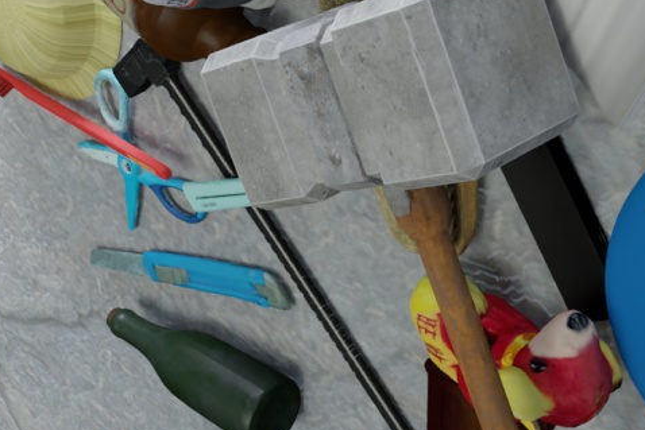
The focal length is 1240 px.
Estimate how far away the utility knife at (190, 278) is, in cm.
90.5
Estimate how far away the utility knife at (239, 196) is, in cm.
76.8
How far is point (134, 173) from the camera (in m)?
0.88
